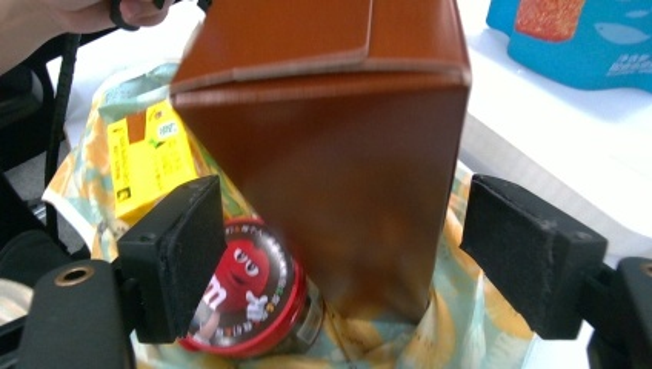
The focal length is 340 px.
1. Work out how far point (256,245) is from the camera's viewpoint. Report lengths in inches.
6.4
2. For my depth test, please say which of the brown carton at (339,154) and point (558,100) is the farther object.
point (558,100)
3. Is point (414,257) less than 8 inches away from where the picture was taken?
yes
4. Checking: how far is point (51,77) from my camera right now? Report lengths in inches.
16.0
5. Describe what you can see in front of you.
A tall, shiny brown box stands between my two black gripper fingers, with a round M&M's container and a small yellow box beside it. They are on or in a patterned bag in pale green and orange, next to a white surface. A blue package is at the top right, and part of a person's hand shows at the top left.
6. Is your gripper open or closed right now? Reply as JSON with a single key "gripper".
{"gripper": "open"}
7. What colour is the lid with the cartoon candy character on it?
Red and black
